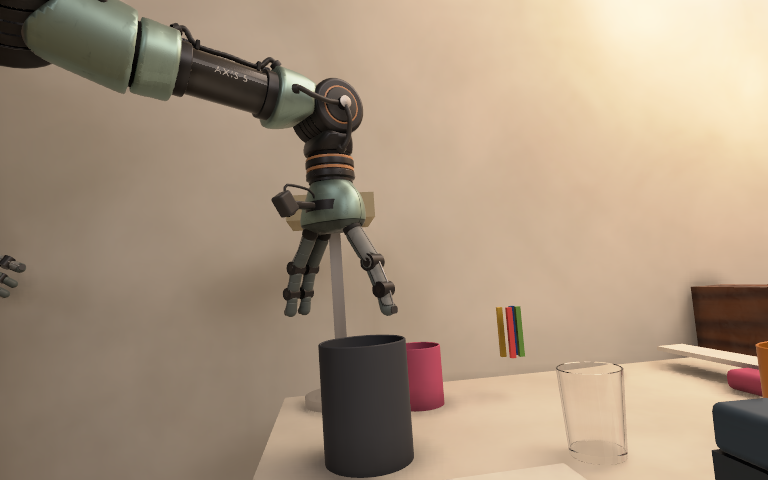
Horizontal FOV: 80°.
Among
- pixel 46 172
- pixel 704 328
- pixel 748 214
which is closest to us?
pixel 46 172

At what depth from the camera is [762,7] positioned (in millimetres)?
1193

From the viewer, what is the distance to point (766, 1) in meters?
1.20

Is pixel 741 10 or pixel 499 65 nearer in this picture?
pixel 499 65

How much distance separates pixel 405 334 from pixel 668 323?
63.1 centimetres

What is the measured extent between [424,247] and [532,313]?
0.29 m

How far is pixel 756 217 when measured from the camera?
1.13m

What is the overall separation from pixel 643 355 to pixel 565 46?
763mm

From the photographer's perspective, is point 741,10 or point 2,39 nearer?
point 2,39

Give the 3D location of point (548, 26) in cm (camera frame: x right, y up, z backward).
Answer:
(40.3, 52.3, -111.5)

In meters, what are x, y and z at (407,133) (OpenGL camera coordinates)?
(0.054, 0.245, -1.048)

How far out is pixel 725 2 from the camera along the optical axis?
1.18 meters

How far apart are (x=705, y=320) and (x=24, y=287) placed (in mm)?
1483

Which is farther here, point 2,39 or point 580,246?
point 580,246

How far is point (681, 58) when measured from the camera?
3.774 feet

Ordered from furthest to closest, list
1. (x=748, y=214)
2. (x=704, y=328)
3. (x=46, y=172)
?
(x=748, y=214) > (x=704, y=328) > (x=46, y=172)

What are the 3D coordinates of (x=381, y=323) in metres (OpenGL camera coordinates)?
(-0.005, -0.183, -1.000)

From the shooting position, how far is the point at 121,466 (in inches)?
35.95

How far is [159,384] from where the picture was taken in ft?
3.07

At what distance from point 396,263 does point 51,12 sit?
0.74 m

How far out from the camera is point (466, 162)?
1.06 m

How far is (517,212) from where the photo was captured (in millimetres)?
1061

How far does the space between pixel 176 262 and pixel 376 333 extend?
452mm
